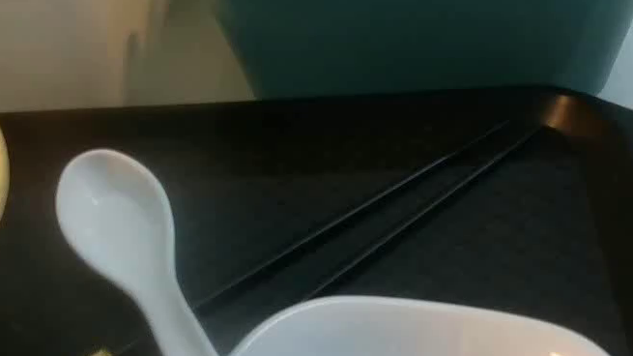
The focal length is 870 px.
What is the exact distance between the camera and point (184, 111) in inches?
16.74

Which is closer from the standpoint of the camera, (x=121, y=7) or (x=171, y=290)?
(x=171, y=290)

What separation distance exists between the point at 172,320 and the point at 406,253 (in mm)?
95

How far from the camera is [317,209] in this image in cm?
37.0

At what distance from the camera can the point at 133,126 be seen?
0.43 meters

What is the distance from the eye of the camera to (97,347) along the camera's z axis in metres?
0.32

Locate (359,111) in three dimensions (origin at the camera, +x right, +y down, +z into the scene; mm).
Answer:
(21, -31, 414)

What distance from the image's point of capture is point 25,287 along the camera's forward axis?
13.95 inches

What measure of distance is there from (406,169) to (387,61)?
5.4 centimetres

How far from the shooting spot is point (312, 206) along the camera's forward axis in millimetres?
372

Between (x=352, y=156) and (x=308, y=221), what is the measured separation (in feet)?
0.15

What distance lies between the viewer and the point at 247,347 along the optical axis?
0.27m

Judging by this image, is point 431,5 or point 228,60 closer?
point 431,5

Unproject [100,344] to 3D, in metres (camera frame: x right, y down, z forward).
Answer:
(-0.077, 0.060, 0.324)

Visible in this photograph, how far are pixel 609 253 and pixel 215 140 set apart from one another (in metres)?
0.19

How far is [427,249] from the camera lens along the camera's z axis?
1.119ft

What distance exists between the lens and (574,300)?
0.31 metres

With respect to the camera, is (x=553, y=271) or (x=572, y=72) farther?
(x=572, y=72)

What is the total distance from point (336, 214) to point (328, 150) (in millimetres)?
46

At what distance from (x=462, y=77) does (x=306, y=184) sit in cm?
9.1

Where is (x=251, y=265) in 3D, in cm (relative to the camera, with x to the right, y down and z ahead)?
(-2.5, 3.4, 34.7)
